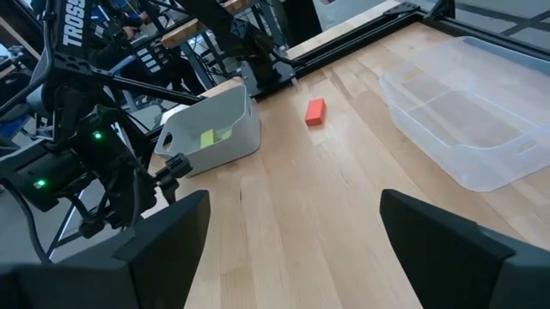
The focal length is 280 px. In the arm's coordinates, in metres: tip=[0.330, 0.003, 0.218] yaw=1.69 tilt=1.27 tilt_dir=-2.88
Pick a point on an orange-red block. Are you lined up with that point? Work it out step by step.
Orange-red block: pixel (315, 106)
Spot straight below the gripper: below the image
Offset right in the image ≈ -0.017 m
Offset up in the image ≈ 0.389 m
Image right, in the arm's axes = (cos(yaw), sin(yaw)) = (cos(1.69), sin(1.69)) = (-0.119, 0.993)
Image up, in the arm's axes = (-sin(yaw), cos(yaw)) = (-0.993, -0.119)
Move = offset right × image right + offset up × image up = -0.017 × (-0.119, 0.993) + 0.389 × (-0.993, -0.119) = (-0.384, -0.063) m
New position = tip + move = (0.330, 0.003) + (-0.384, -0.063) = (-0.054, -0.060) m
Length of the move = √((-0.384)² + (-0.063)²) = 0.389 m
Lined up (within 0.02 m)? 0.389 ≥ 0.02, so no
